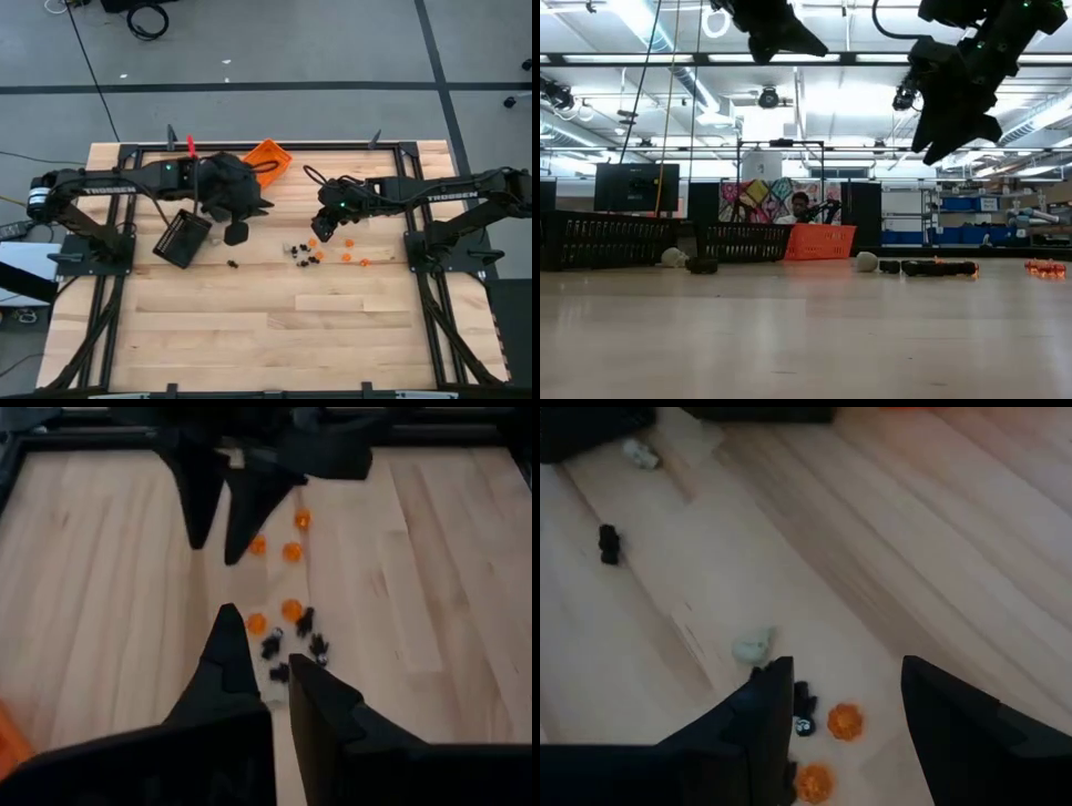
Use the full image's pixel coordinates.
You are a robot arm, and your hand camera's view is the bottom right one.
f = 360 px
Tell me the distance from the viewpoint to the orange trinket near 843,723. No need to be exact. Looks like 23 cm.
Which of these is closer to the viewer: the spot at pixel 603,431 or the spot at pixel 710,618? The spot at pixel 710,618 is nearer the lens.
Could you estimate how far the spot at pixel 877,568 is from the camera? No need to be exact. Depth: 25 cm.
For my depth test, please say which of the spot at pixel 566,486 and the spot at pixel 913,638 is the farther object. The spot at pixel 566,486 sits farther back.
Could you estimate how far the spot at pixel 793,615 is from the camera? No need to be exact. About 26 cm.
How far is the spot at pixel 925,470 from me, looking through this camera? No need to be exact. 26 cm or so.
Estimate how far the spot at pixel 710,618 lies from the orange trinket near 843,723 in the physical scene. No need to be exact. Straight line: 13 cm.
